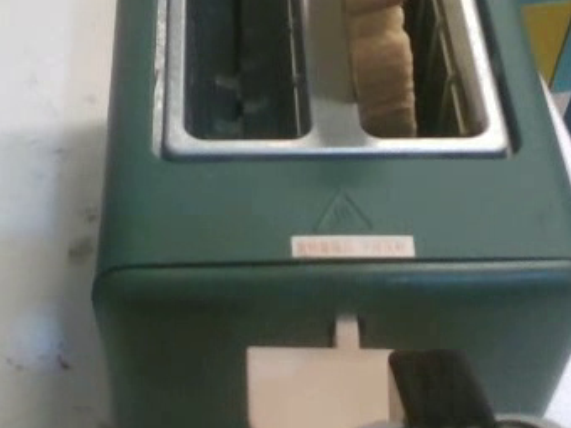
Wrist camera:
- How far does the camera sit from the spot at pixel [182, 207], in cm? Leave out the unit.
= 25.6
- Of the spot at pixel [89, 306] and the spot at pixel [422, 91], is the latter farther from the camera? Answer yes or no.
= no
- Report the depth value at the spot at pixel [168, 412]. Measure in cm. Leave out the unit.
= 28.8
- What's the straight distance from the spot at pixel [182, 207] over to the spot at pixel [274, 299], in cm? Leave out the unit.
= 3.4
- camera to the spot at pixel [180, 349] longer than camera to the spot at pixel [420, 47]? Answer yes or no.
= no
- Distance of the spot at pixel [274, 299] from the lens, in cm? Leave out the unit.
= 24.6
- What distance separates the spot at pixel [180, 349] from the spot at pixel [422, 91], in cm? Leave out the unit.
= 12.8
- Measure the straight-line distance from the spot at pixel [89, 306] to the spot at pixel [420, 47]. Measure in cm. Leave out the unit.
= 18.1
